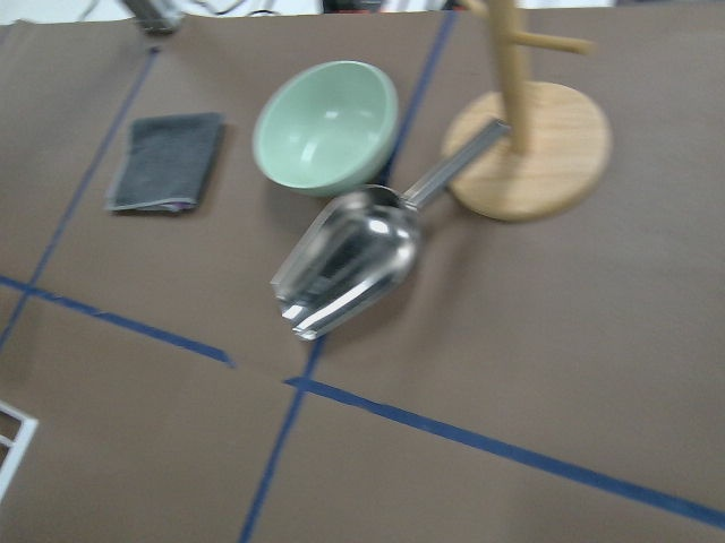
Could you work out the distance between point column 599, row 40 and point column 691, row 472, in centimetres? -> Around 34.0 cm, point to point.
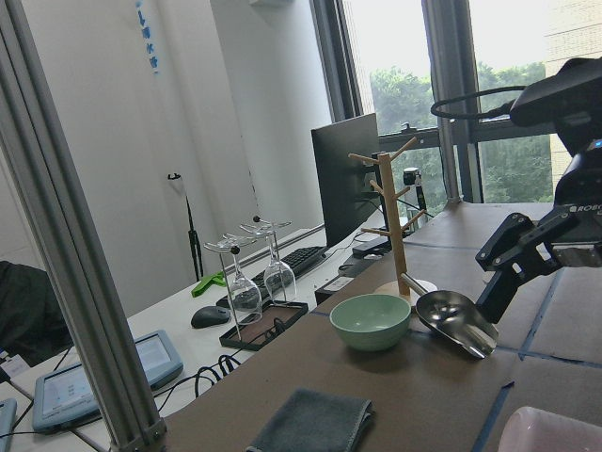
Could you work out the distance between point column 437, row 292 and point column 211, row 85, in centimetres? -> Around 226.3 cm, point to point.
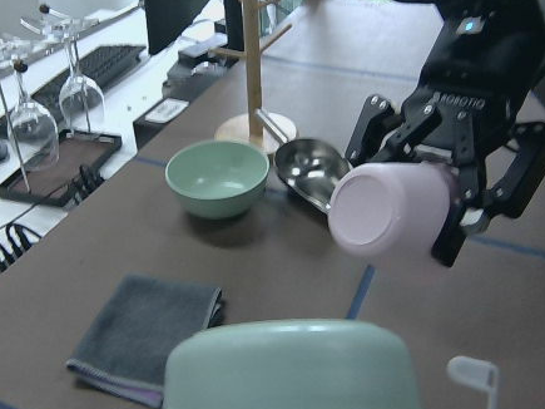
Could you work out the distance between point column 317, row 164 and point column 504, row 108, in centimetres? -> Around 40.0 cm, point to point.
